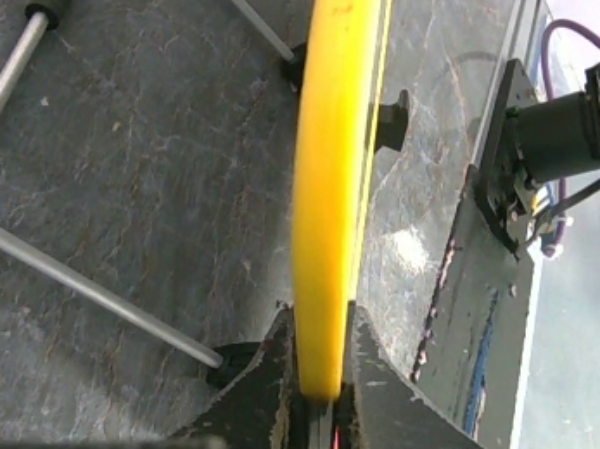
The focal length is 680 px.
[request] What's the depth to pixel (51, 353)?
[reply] Roughly 19.4 cm
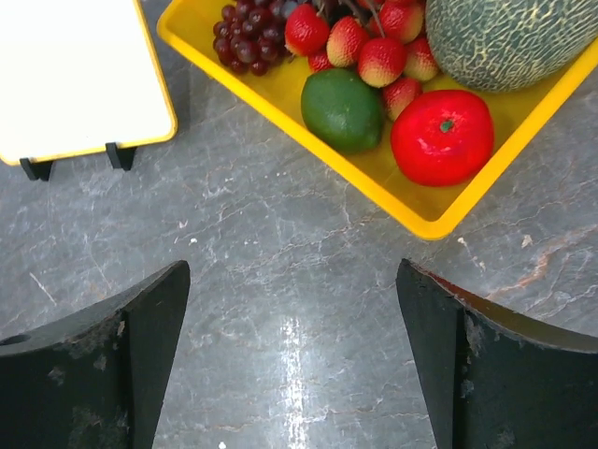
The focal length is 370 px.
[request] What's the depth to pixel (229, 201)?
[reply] Roughly 39.0 cm
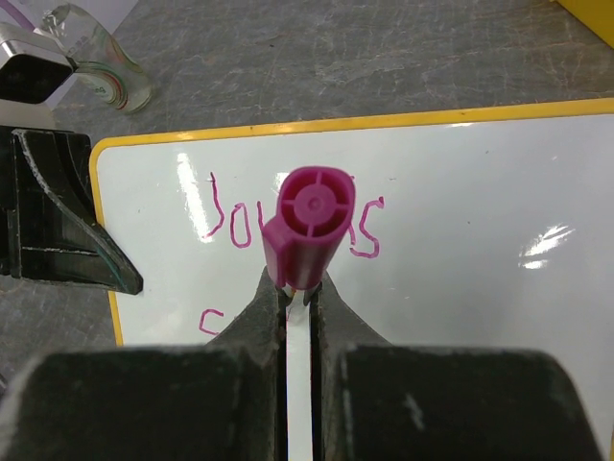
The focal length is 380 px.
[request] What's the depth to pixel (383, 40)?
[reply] Roughly 40.1 cm
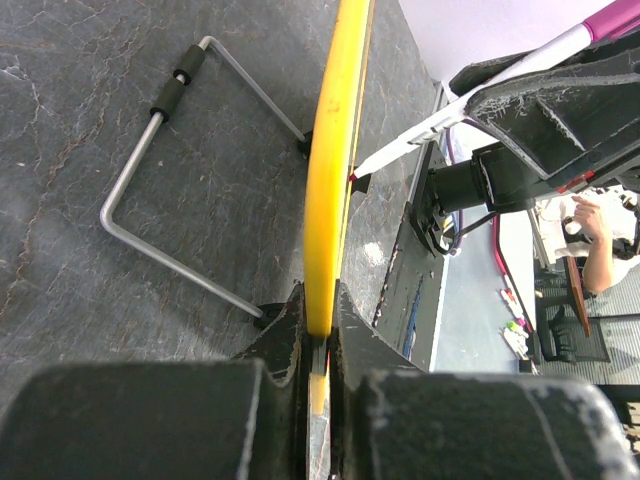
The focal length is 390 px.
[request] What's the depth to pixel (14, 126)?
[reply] Roughly 15.4 cm
